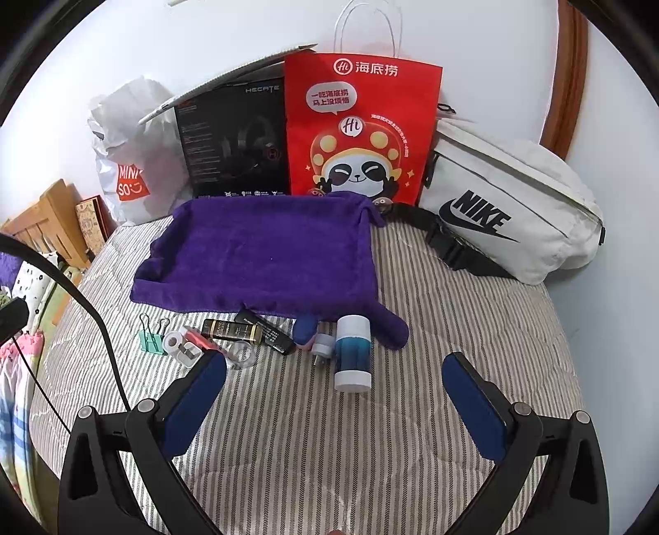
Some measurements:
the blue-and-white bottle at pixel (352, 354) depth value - 24cm
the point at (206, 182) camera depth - 42cm
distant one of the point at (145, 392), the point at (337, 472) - The point at (145, 392)
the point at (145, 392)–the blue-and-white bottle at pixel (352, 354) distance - 25cm
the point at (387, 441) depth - 20cm
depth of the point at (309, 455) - 19cm
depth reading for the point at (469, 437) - 20cm
